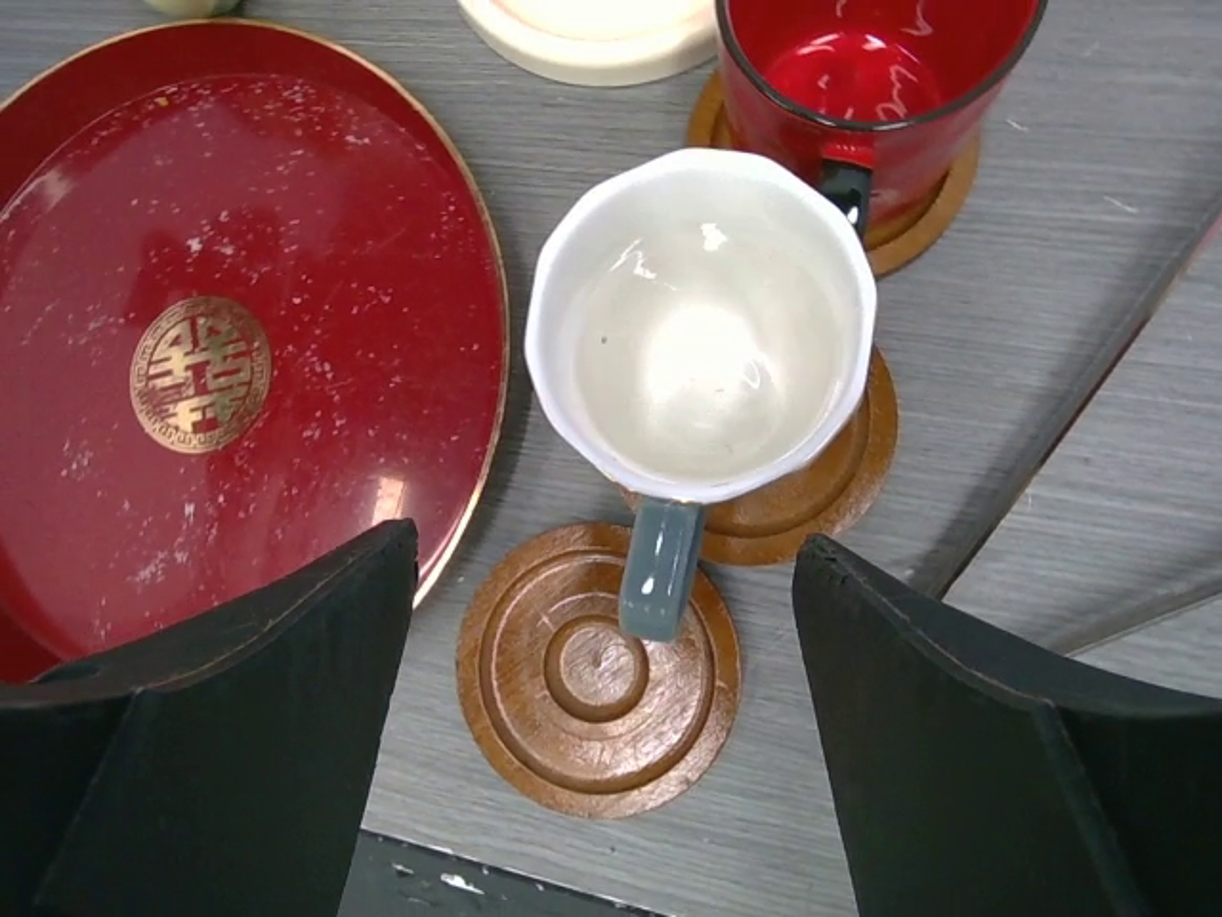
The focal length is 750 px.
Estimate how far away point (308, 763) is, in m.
0.100
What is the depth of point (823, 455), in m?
0.274
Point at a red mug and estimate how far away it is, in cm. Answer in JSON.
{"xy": [863, 94], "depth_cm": 27.6}
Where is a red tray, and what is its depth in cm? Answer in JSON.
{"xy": [252, 285], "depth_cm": 32.8}
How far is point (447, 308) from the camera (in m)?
0.312
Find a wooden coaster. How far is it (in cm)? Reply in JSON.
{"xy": [600, 721], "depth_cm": 28.2}
